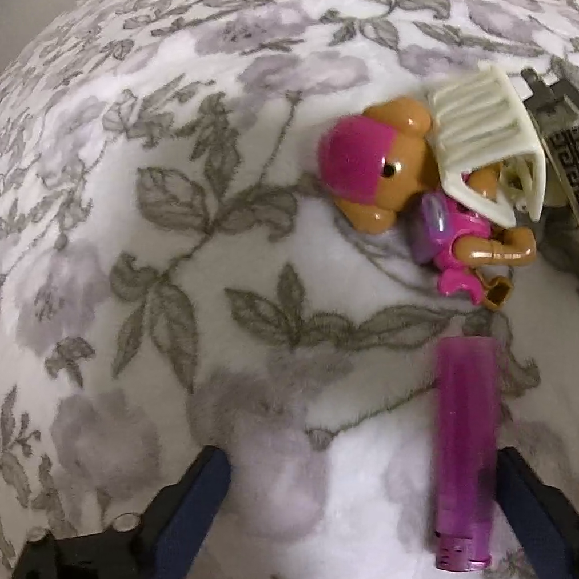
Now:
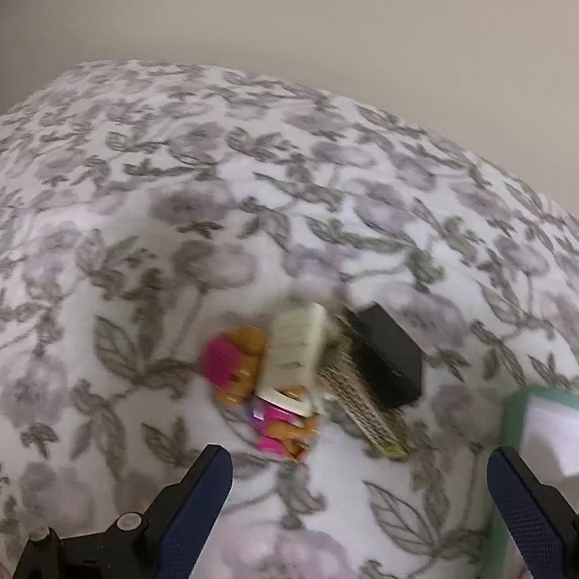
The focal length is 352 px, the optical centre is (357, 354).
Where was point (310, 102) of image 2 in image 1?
out of view
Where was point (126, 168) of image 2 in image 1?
[154, 32]
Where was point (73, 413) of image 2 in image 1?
[113, 306]
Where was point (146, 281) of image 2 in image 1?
[206, 109]
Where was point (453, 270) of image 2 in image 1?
out of view
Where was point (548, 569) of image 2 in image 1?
on the gripper
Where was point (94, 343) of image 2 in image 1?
[137, 201]
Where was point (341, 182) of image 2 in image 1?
out of view
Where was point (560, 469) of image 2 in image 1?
out of view
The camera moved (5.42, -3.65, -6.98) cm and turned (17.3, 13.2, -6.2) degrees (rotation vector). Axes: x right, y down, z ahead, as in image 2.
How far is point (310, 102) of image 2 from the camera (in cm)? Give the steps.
Same point in image 1: out of view, so can't triangulate
Estimated depth ≈ 35.2 cm
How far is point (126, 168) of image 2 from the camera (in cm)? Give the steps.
Same point in image 1: (154, 32)
Lens distortion: too large to triangulate
Estimated depth ≈ 25.0 cm
